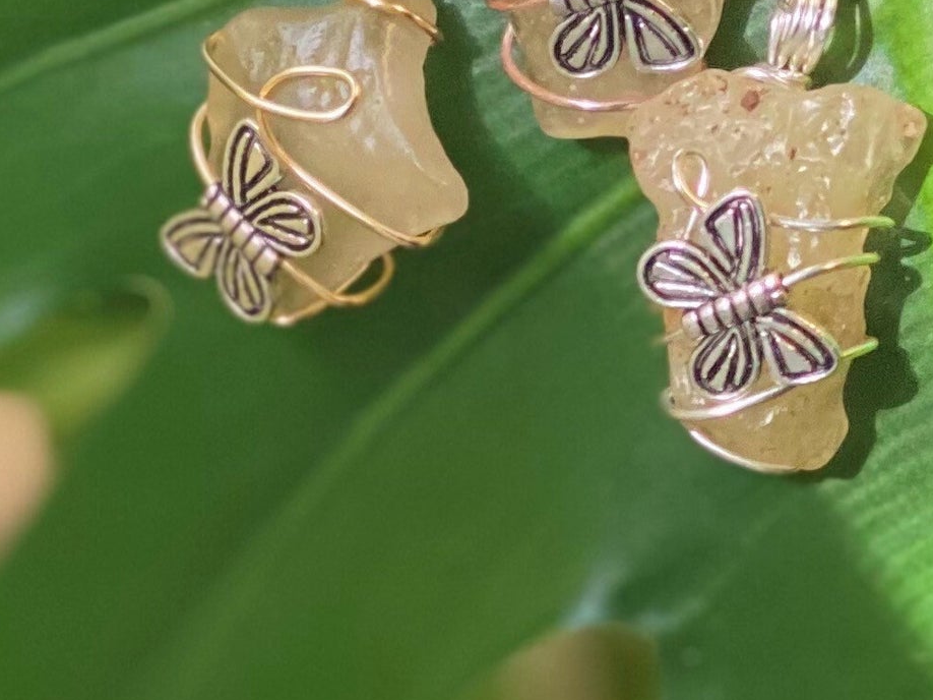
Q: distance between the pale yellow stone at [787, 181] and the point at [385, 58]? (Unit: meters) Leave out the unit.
0.028
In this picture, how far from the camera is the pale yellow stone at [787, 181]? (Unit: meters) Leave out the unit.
0.142
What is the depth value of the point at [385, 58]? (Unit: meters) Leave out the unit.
0.149
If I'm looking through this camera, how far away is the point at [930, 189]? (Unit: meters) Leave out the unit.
0.143
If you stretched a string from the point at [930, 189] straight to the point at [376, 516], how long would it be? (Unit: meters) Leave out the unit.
0.046
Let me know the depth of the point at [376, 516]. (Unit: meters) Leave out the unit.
0.158
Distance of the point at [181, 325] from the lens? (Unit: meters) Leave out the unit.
0.159
